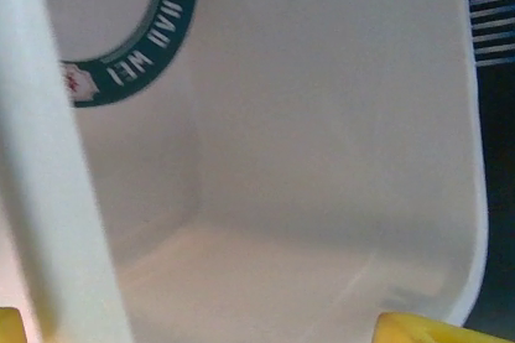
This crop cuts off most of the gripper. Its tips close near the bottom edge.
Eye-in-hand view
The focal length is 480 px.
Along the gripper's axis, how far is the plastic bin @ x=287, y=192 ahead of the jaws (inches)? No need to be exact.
About 8 inches
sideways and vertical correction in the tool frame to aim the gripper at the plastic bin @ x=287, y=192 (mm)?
56 millimetres to the right, 81 millimetres down
